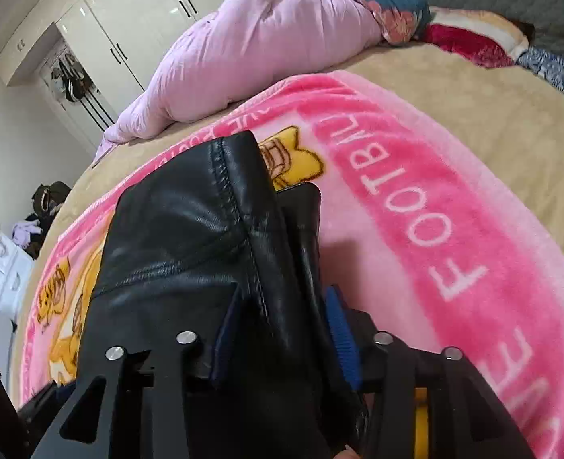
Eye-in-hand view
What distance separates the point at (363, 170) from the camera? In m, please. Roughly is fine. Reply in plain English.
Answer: The z-distance from the camera to the point at (363, 170) is 0.25 m.
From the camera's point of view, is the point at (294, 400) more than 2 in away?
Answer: Yes
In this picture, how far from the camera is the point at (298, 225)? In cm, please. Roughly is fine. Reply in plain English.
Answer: The estimated depth of the point at (298, 225) from the camera is 15 cm.
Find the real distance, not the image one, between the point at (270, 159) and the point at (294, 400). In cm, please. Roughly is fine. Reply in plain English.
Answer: The distance of the point at (270, 159) from the point at (294, 400) is about 30 cm.
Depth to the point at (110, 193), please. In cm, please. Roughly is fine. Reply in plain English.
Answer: The camera is separated from the point at (110, 193) by 58 cm.
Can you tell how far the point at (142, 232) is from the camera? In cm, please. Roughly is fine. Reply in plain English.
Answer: Relative to the camera, the point at (142, 232) sits at a depth of 16 cm.
